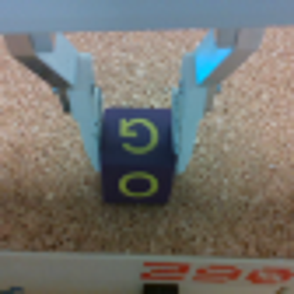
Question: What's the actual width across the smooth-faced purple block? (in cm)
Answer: Approximately 3.3cm

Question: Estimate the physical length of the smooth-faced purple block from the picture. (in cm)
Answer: Approximately 4.8cm

